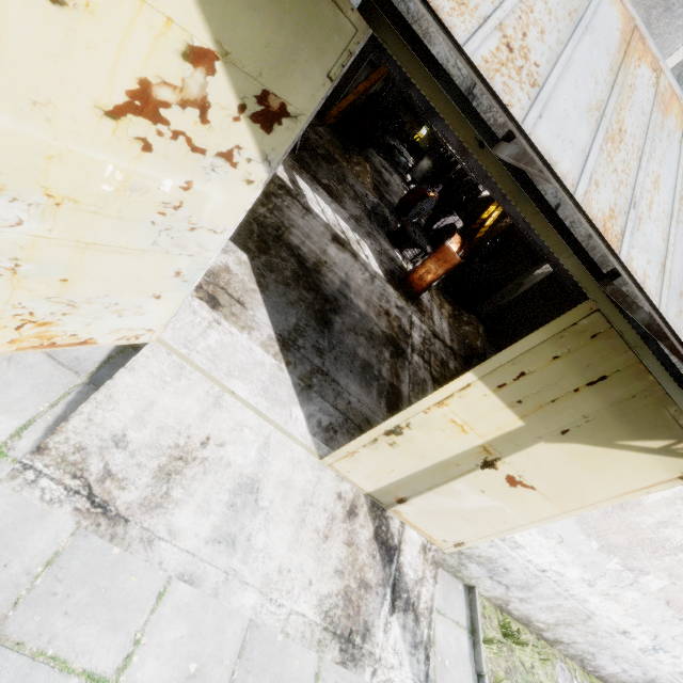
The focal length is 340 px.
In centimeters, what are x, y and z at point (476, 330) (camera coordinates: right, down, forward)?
(553, -46, 1400)

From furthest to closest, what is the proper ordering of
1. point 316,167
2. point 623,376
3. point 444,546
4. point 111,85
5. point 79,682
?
point 316,167, point 444,546, point 623,376, point 79,682, point 111,85

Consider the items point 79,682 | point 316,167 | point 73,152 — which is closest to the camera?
point 73,152

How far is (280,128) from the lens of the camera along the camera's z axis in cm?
262

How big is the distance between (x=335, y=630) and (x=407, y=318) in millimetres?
8168

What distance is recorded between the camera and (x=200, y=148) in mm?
2430

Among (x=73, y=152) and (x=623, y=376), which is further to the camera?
(x=623, y=376)

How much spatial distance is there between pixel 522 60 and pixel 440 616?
272 inches

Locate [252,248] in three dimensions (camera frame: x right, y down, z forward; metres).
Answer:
(-1.84, -1.93, 7.06)

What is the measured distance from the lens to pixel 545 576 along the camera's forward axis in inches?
221

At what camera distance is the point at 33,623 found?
2.67 metres

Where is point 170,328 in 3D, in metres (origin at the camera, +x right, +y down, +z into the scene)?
(-2.30, -0.18, 4.58)

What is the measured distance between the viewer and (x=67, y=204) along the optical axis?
7.52 ft

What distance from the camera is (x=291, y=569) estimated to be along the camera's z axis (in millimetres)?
4141

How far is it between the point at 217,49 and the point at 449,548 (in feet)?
22.2

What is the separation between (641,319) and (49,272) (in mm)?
4384

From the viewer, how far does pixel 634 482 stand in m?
4.13

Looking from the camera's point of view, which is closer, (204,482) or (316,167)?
(204,482)

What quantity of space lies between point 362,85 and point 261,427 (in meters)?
20.0

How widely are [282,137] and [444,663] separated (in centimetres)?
701

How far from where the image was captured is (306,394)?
5660mm

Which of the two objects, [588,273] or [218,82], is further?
[588,273]

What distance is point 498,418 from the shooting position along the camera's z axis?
13.1 feet
